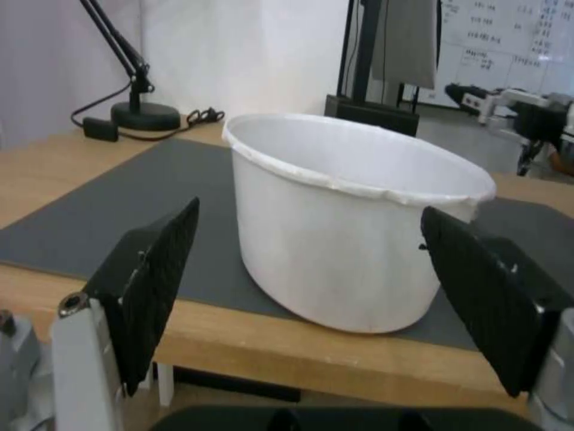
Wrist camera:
Nearer to camera: the point at (434, 47), or the point at (261, 89)?
Closer: the point at (261, 89)
How far from the camera would you say the point at (178, 320) is? Measure in metres.
I'd estimate 0.224 meters.
Tell me by how much the point at (229, 258) is farther from the camera than the point at (288, 223). Measure in metres.
It's 0.087 meters deeper.
Find the distance between the point at (524, 191) and the camera. Measure in metres.
That's 0.667 meters.
The point at (285, 284) — depth? Measure in metres.
0.224 meters from the camera.
